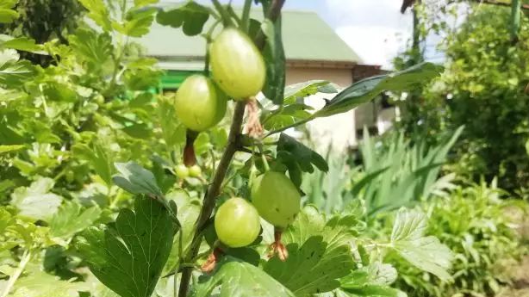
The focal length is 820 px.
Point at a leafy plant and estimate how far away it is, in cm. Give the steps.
Location: (383, 174)
Endpoints: (309, 193), (445, 158)
Span in the image = √((445 − 309)² + (193 − 158)²) = 140 px
Physical span ≈ 72.0 cm
Distance from the camera = focal length × physical span ÷ span in the image = 820 × 72.0 ÷ 140 = 421.7 cm
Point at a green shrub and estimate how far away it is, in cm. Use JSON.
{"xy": [469, 245], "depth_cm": 410.0}
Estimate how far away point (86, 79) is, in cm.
302.3
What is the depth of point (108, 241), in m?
2.50
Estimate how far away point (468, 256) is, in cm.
411.8
